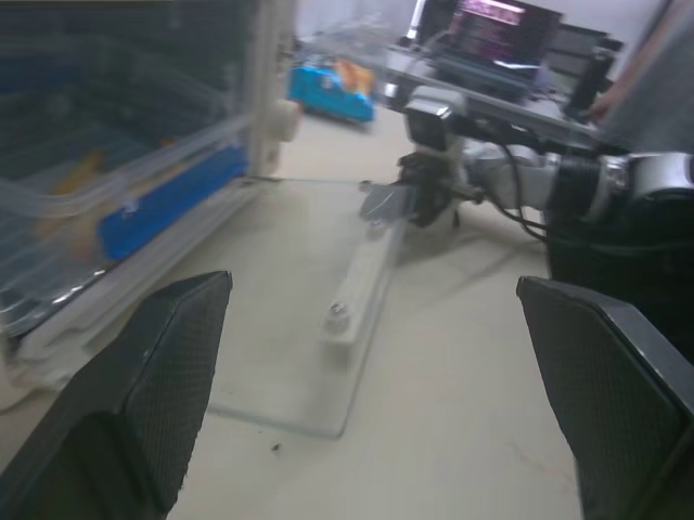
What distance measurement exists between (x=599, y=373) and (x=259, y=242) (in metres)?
0.297

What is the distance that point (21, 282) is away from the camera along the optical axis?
196 mm

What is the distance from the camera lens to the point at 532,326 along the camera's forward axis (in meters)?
0.097

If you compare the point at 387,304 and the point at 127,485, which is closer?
the point at 127,485

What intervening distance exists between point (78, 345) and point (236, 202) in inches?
7.35

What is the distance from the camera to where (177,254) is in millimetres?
267

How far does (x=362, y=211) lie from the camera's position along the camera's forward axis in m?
0.411

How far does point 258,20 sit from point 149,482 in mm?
345

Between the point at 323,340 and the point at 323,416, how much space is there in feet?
0.178

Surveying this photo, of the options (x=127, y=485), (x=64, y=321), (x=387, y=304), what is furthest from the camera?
(x=387, y=304)

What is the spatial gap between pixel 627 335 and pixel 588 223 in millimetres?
411

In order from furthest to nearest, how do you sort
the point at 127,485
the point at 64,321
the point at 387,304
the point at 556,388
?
the point at 387,304 > the point at 64,321 > the point at 556,388 > the point at 127,485

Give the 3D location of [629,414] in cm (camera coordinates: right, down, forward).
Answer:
(4.3, 2.3, 6.4)

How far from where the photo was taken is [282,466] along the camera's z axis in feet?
0.682

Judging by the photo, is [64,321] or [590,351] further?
[64,321]

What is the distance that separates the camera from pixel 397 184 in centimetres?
43.9

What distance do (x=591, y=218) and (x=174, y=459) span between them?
1.468 feet

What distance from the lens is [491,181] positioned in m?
0.422

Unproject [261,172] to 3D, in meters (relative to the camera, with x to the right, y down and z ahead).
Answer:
(-0.080, -0.084, 0.403)

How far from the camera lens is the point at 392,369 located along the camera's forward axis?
0.269 meters

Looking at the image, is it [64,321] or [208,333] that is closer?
[208,333]

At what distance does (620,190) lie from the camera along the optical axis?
398 mm

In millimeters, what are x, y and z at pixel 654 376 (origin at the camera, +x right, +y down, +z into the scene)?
(44, 17, 61)
